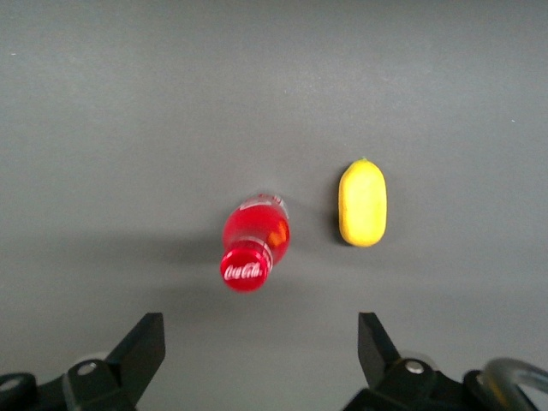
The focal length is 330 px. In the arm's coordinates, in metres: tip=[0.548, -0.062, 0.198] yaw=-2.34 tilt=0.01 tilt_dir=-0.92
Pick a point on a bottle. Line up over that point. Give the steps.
Bottle: at (255, 233)
Spot straight below the gripper: (270, 231)
Gap right in the picture ≈ -0.004 m
Gap up in the picture ≈ 0.030 m
Picture right, in the arm's axes = (cos(yaw), sin(yaw)) = (cos(-2.34), sin(-2.34)) = (-0.696, -0.718)
Picture up, in the arm's axes = (-sin(yaw), cos(yaw)) = (0.718, -0.696)
Move = gap right × picture right + gap up × picture up = -0.004 × (-0.696, -0.718) + 0.030 × (0.718, -0.696) = (0.024, -0.018) m
New position = tip + move = (0.548, -0.062) + (0.024, -0.018) = (0.572, -0.080) m
Length of the move = √(0.024² + (-0.018)²) = 0.030 m
Lined up before the move (within 0.02 m)? 0.030 ≥ 0.02, so no
